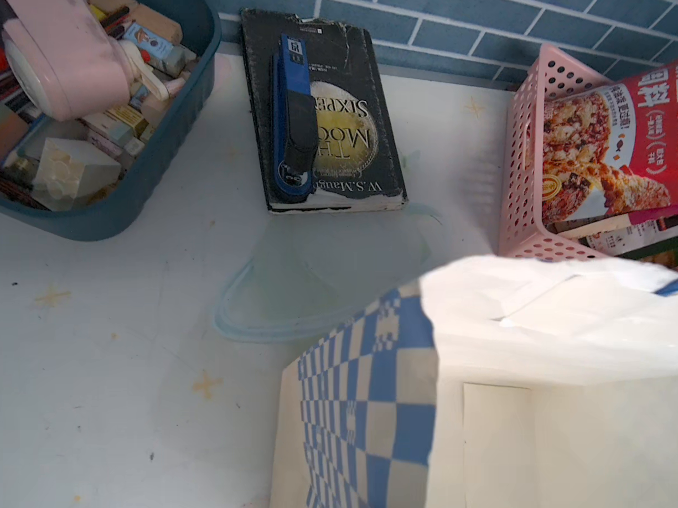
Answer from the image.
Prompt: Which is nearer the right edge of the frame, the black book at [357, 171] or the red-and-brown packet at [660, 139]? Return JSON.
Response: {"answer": "the red-and-brown packet"}

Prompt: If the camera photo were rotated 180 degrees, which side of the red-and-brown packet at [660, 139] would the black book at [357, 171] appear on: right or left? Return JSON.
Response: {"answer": "right"}

